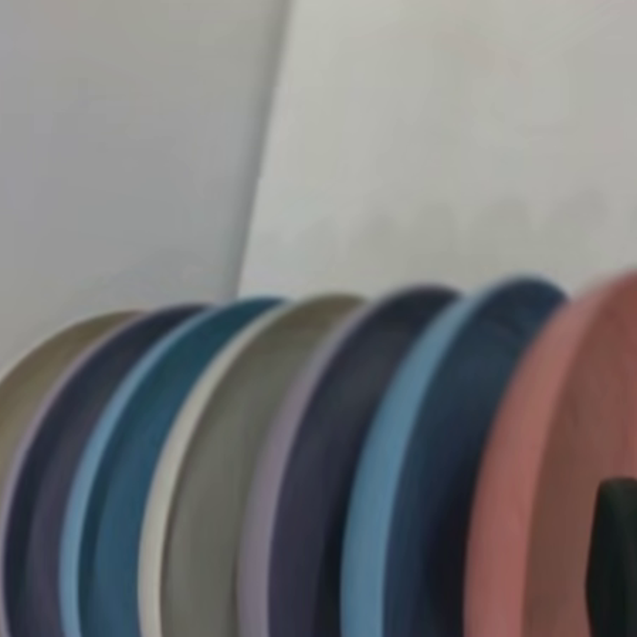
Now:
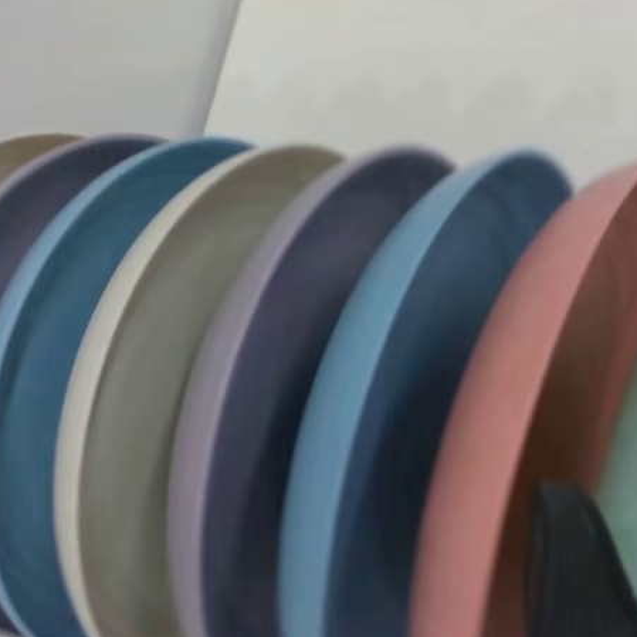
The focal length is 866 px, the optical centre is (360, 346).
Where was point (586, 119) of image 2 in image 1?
[580, 224]
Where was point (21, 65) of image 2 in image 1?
[72, 251]
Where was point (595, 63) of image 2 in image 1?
[580, 172]
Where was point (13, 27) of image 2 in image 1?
[62, 220]
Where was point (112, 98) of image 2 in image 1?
[154, 264]
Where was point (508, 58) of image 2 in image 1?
[501, 179]
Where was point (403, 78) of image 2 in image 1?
[410, 208]
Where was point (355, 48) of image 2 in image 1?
[363, 188]
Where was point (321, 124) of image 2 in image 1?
[341, 258]
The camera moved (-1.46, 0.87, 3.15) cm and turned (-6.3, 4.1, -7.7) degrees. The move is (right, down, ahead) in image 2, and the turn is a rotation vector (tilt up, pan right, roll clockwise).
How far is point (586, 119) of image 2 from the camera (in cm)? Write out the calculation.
Same point in image 1: (580, 224)
Lens distortion: small
With the camera's turn undone = (580, 224) rotated by (6.3, -4.1, 7.7) degrees = (540, 155)
Parallax in x = 540 − 586 = -46 px
Pixels from centre = 540 − 360 = 180 px
Depth = (focal length × move right − pixels from centre × move ahead) ÷ parallax = (866 × (-1.46) − 180 × 3.15) ÷ (-46) = (-1264.36 − 567) ÷ (-46) = -1831.36 ÷ (-46) = 39.8 cm
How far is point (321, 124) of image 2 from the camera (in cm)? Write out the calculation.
Same point in image 1: (341, 258)
Lens distortion: small
With the camera's turn undone = (341, 258) rotated by (6.3, -4.1, 7.7) degrees = (297, 154)
Parallax in y = 154 − 124 = 30 px
Pixels from centre = 154 − 346 = -192 px
Depth = (focal length × move down − pixels from centre × move ahead) ÷ parallax = (866 × 0.87 − (-192) × 3.15) ÷ 30 = (753.42 − (-604.8)) ÷ 30 = 1358.22 ÷ 30 = 45.3 cm
